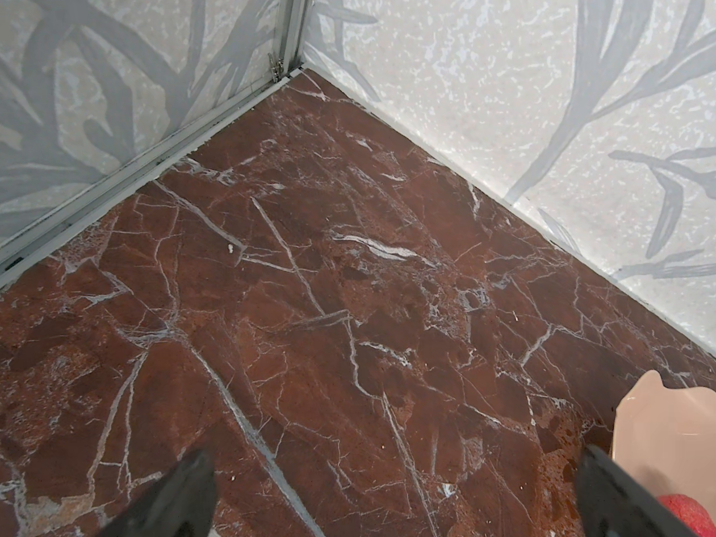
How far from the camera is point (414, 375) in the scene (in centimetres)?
36.9

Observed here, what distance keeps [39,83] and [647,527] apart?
0.42 meters

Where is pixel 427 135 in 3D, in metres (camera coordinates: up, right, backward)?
(0.188, 0.107, -0.560)

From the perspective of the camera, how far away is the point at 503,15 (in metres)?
0.42

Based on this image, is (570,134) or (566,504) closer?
(566,504)

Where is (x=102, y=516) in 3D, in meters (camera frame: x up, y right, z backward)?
(-0.144, -0.157, -0.259)

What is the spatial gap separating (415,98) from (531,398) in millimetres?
399

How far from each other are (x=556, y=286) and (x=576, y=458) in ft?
0.66

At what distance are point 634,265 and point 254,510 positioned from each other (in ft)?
1.89

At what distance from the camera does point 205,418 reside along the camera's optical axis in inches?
11.82

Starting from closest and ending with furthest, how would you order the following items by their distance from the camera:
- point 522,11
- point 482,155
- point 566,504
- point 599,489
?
point 599,489
point 566,504
point 522,11
point 482,155

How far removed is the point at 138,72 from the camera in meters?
0.38

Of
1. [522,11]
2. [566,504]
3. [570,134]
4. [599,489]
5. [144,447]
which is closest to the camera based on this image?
[599,489]

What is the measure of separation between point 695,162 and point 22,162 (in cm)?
68.7

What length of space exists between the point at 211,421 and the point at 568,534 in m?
0.33

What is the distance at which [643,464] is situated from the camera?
1.275ft

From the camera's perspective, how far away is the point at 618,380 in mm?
448

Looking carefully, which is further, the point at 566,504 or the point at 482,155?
the point at 482,155

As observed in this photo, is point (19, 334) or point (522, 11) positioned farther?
point (522, 11)

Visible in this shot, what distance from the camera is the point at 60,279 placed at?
315 millimetres

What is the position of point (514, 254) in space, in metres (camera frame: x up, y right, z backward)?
(0.018, 0.211, -0.493)

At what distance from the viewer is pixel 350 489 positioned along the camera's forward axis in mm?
307

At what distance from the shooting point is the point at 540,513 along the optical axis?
0.34 m
